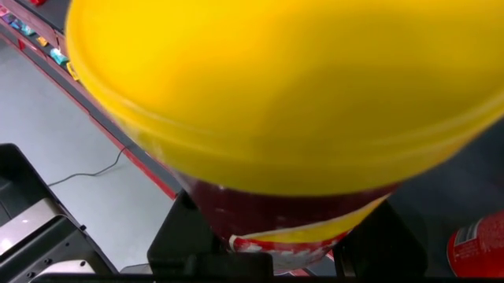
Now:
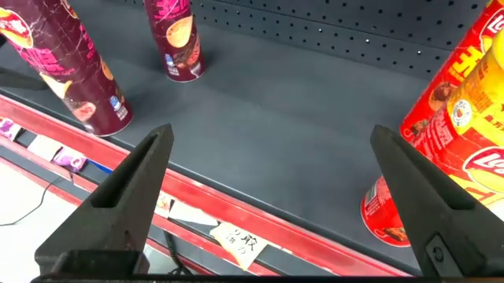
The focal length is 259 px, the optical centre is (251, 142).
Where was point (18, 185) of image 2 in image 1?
[101, 143]
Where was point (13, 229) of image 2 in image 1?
[93, 180]
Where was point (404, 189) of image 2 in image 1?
on the gripper
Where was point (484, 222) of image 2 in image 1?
on the gripper
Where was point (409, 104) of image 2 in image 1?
out of view
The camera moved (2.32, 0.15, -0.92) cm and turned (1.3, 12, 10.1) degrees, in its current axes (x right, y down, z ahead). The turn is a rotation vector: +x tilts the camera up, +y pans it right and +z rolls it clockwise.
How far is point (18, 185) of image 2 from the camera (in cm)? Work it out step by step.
Match in image 1: (101, 143)
Lens distortion: small
Corrected for the turn = (101, 143) rotated by (-1.3, -12, -10.1) degrees = (21, 186)
Disparity in x = 21 - 18 = 3 px, too small to triangulate
Estimated depth ~ 127.9 cm
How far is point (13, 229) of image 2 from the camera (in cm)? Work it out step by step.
Match in image 1: (93, 180)
Lens distortion: small
Corrected for the turn = (93, 180) rotated by (-1.3, -12, -10.1) degrees = (18, 230)
Disparity in x = 18 - 13 = 5 px, too small to triangulate
Estimated depth ~ 119.7 cm
